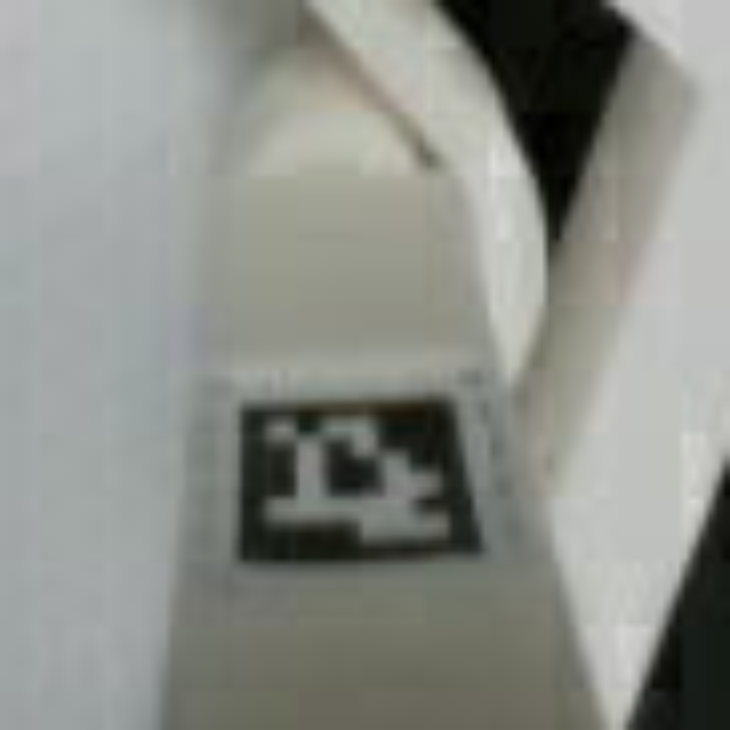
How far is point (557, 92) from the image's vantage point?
0.201 meters

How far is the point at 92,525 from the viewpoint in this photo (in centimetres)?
20.8

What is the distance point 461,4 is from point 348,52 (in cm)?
2.7

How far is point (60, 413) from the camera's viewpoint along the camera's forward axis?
8.03 inches

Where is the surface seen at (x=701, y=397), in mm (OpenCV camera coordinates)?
(48, 2, 183)

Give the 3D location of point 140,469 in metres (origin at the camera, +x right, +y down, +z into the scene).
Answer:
(-0.037, 0.010, 0.207)

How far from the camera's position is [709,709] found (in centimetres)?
22.7

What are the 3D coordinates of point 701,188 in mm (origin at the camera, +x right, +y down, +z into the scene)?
(46, -14, 177)

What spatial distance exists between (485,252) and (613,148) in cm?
3.2

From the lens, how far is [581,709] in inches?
3.23

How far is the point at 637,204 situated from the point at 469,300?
0.076 m

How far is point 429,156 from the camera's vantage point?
0.176 meters

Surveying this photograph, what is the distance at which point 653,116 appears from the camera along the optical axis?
186mm

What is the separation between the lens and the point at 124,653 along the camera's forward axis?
21.4 centimetres

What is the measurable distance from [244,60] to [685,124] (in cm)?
6.6

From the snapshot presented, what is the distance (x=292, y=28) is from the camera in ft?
0.630

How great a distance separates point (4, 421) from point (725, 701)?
0.127 meters
